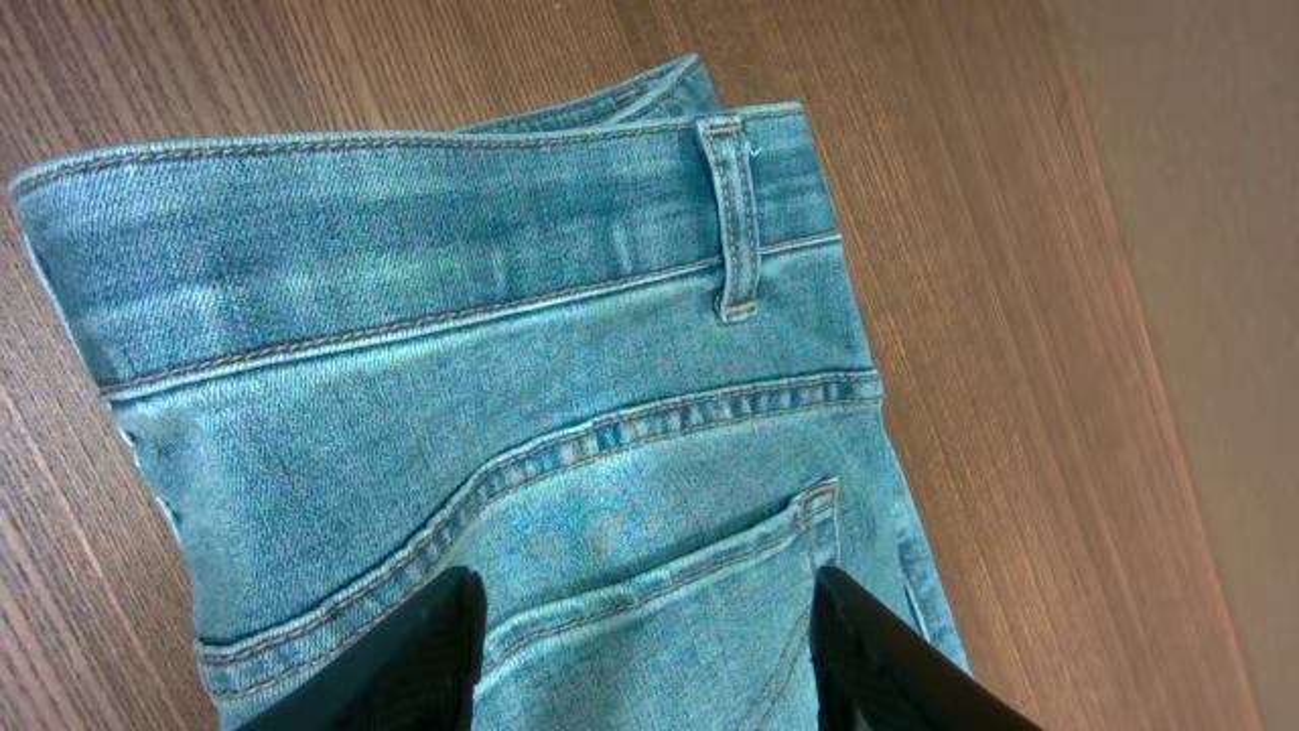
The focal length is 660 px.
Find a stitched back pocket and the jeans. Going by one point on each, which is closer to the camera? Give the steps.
Stitched back pocket: pixel (670, 650), depth ≈ 20.6 cm
Jeans: pixel (475, 346), depth ≈ 18.4 cm
Comparison: 18.4 < 20.6
Closer: jeans
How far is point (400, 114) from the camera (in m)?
0.182
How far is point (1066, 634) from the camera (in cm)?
30.6
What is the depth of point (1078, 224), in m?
0.343
